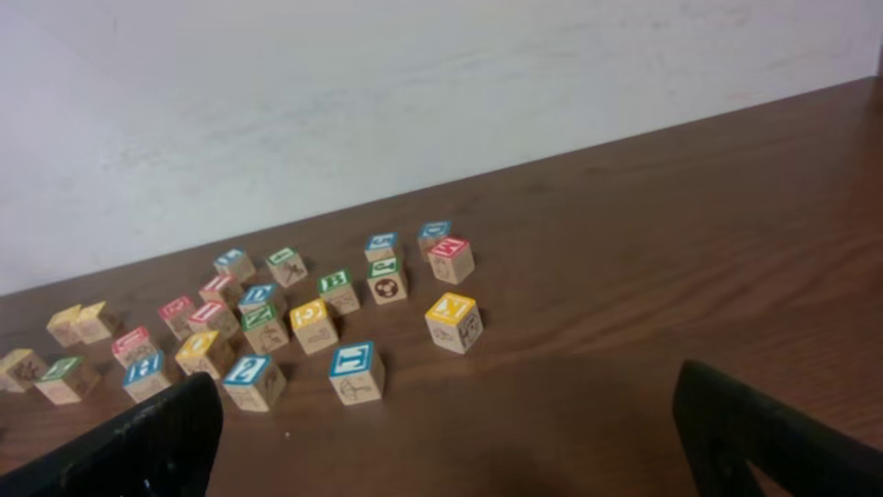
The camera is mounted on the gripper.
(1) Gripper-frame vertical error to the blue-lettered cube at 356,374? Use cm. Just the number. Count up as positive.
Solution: -13.6
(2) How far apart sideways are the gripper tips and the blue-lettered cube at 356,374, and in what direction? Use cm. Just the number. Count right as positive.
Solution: -5.7
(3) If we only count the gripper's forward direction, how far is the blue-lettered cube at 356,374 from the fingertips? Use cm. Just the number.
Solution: 17.1
